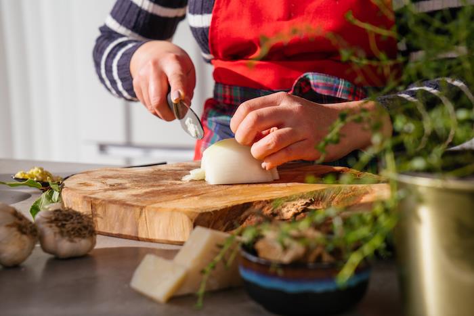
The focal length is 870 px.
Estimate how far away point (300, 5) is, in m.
1.171
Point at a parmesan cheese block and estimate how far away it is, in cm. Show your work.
Pixel: (202, 258)
Opposite edges: (194, 228), (214, 289)
Span in pixels = sqrt((214 - 194)^2 + (289 - 228)^2) = 64 px
Real span ≈ 5.6 cm
Distance = focal length * real span / span in pixels = 870 * 5.6 / 64 = 76.1 cm
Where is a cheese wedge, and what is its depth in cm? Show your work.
Pixel: (185, 268)
Opposite edges: (131, 286), (229, 254)
Span in pixels = sqrt((229 - 131)^2 + (286 - 254)^2) = 103 px
Real span ≈ 8.8 cm
Distance = focal length * real span / span in pixels = 870 * 8.8 / 103 = 74.3 cm
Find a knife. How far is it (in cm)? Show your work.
Pixel: (186, 118)
Opposite edges: (168, 93), (202, 138)
Span in pixels = sqrt((202 - 168)^2 + (138 - 93)^2) = 56 px
Real span ≈ 7.6 cm
Distance = focal length * real span / span in pixels = 870 * 7.6 / 56 = 118.1 cm
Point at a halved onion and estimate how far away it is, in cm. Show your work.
Pixel: (231, 165)
Opposite edges: (184, 176), (277, 171)
Span in pixels = sqrt((277 - 184)^2 + (176 - 171)^2) = 93 px
Real span ≈ 11.3 cm
Distance = focal length * real span / span in pixels = 870 * 11.3 / 93 = 105.7 cm
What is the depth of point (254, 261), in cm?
68.7
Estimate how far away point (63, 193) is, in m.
0.984
